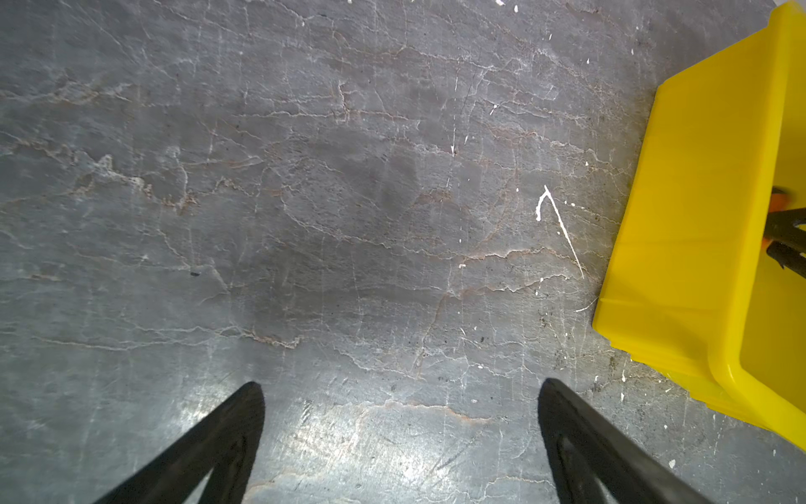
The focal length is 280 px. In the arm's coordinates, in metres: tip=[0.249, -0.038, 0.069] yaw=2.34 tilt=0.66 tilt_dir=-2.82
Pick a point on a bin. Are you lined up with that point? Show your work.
Bin: pixel (701, 307)
Spot straight below the gripper: (362, 360)
Error right in the image ≈ 0.171 m
Error up in the image ≈ 0.024 m
Image right, in the arm's axes = (cos(yaw), sin(yaw)) = (cos(2.34), sin(2.34)) = (-0.696, 0.718)
Image up, in the arm's axes = (-sin(yaw), cos(yaw)) = (-0.718, -0.696)
Move = error right × image right + error up × image up = 0.171 × (-0.696, 0.718) + 0.024 × (-0.718, -0.696) = (-0.136, 0.106) m
New position = tip + move = (0.249, -0.038) + (-0.136, 0.106) = (0.113, 0.068) m
Distance to move = √((-0.136)² + 0.106²) = 0.172 m
Lined up (within 0.02 m)? 0.172 ≥ 0.02, so no
